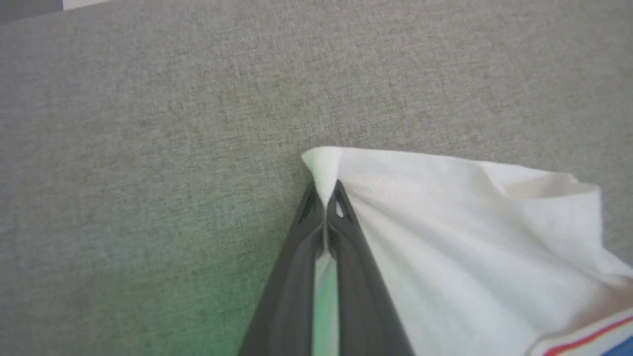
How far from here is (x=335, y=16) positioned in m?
0.121
